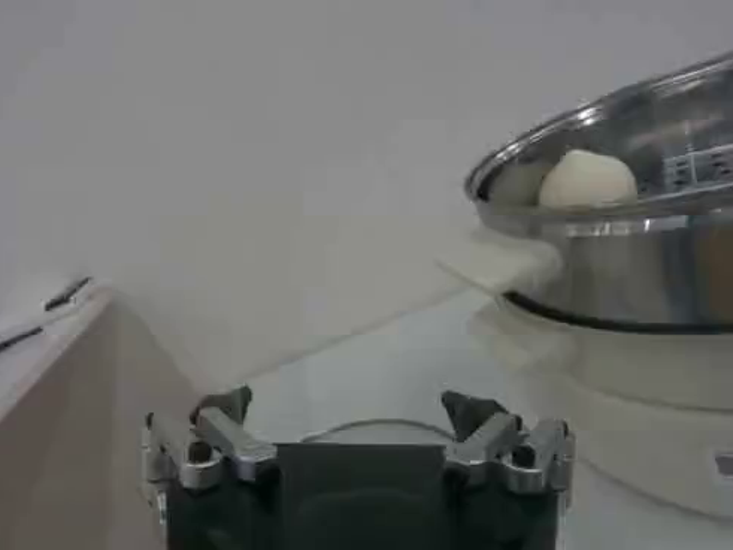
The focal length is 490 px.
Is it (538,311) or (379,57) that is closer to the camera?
(538,311)

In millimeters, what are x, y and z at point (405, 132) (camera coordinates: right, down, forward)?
(48, -183, 640)

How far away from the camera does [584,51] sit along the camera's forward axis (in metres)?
0.636

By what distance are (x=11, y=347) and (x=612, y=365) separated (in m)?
0.596

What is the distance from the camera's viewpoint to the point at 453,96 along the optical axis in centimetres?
63.3

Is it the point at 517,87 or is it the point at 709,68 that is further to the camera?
the point at 517,87

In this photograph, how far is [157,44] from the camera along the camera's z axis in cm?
57.5

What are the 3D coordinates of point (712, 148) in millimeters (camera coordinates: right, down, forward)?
(291, -106, 439)

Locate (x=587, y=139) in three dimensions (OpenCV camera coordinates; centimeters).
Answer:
(19.7, -12.1, 45.8)

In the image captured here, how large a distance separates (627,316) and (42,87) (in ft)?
2.169

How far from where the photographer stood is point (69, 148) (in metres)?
0.593

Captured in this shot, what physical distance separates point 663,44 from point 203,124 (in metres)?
0.584

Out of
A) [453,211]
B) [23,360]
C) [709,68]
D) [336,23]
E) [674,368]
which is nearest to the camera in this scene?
[674,368]

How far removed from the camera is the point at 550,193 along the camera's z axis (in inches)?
17.10

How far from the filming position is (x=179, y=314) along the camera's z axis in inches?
26.33

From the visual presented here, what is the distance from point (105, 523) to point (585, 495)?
0.724m

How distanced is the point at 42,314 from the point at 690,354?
639 millimetres

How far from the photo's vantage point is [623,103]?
0.452 metres

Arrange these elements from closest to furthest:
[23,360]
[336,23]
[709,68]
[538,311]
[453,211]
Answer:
[538,311]
[709,68]
[23,360]
[336,23]
[453,211]

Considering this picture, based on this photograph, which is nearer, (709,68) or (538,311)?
(538,311)

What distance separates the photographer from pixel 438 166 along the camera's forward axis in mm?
658

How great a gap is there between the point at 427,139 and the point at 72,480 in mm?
722

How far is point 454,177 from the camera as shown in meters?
0.664
